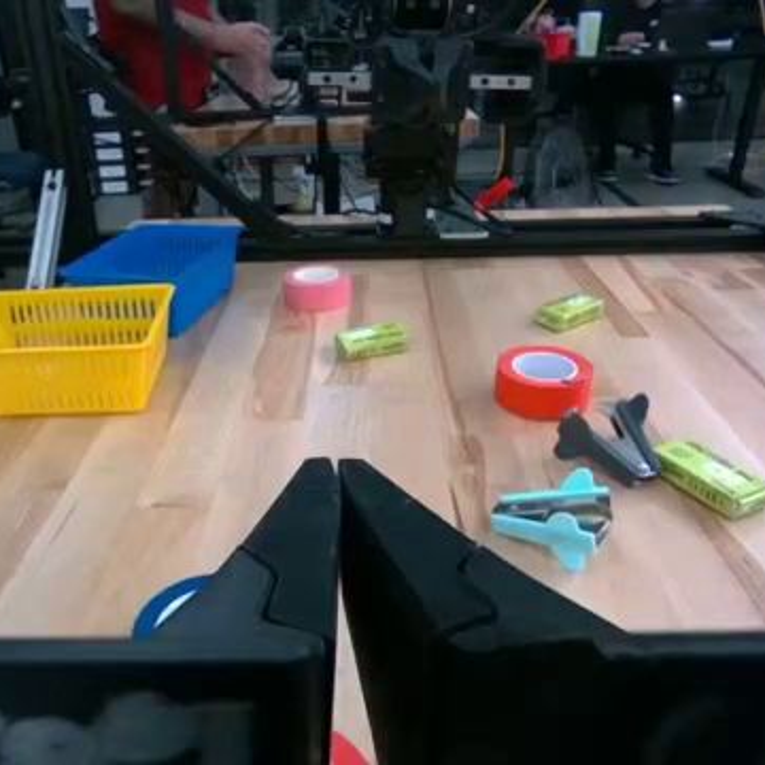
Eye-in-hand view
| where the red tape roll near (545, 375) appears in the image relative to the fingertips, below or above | above |
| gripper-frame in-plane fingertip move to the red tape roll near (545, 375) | right by 16.2 cm, down by 10.3 cm |
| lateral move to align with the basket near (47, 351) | left by 16.5 cm |
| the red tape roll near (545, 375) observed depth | 46.0 cm |
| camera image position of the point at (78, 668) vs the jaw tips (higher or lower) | lower |
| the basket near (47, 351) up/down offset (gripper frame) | down by 8.5 cm |
